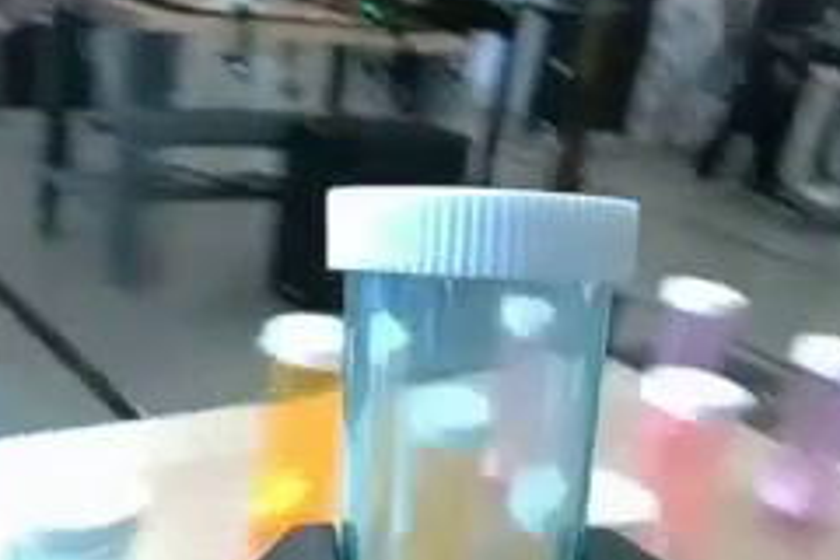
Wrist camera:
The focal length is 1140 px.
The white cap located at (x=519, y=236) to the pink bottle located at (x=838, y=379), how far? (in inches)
12.4

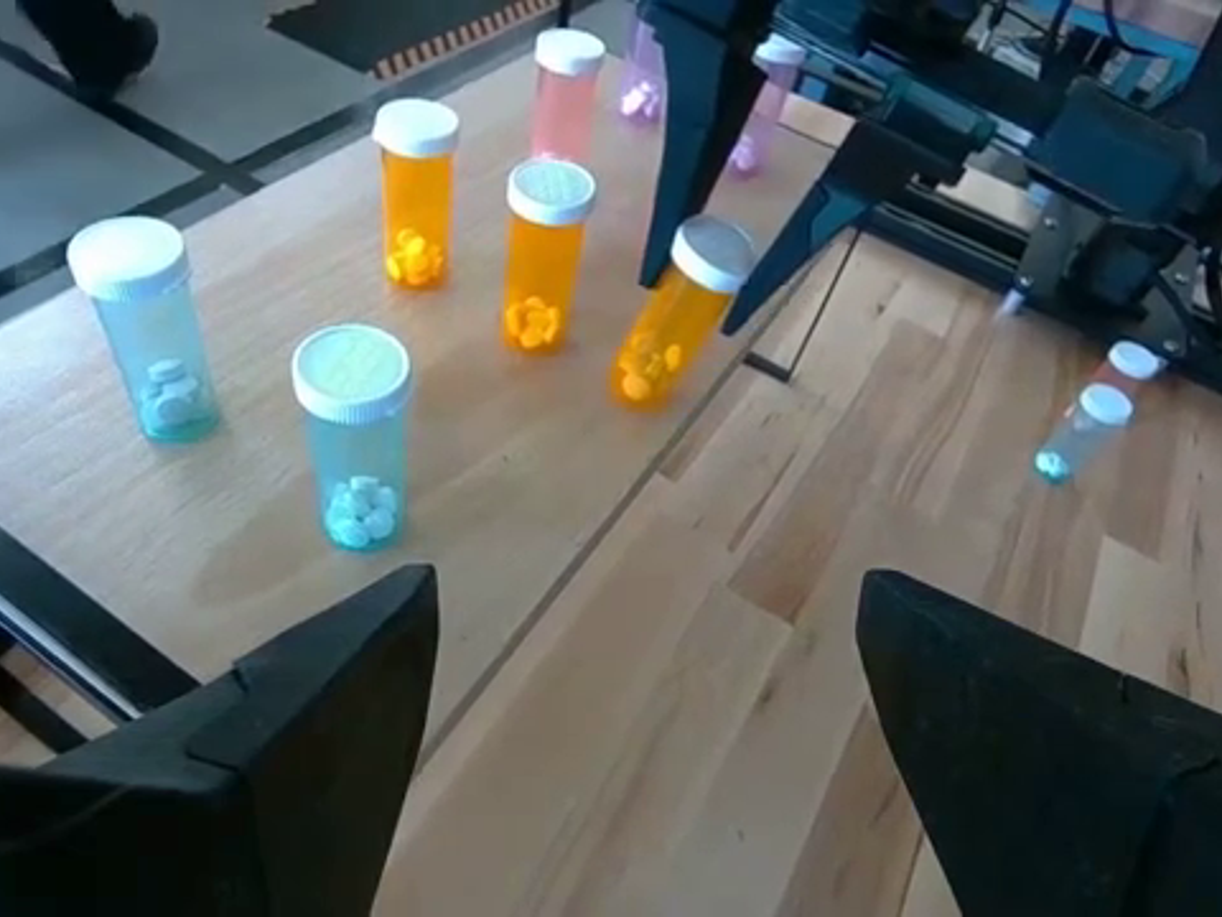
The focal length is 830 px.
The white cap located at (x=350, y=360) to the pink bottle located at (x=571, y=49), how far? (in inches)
7.7

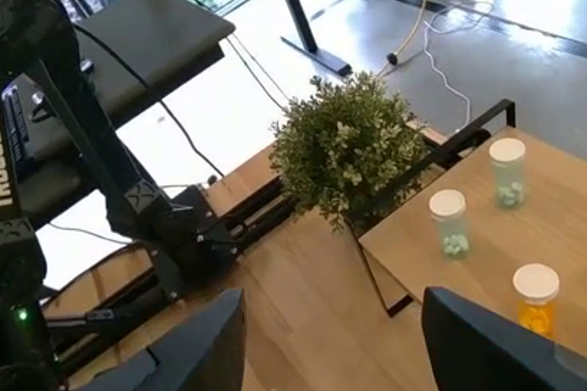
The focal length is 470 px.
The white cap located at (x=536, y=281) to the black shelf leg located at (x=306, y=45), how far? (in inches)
101.8

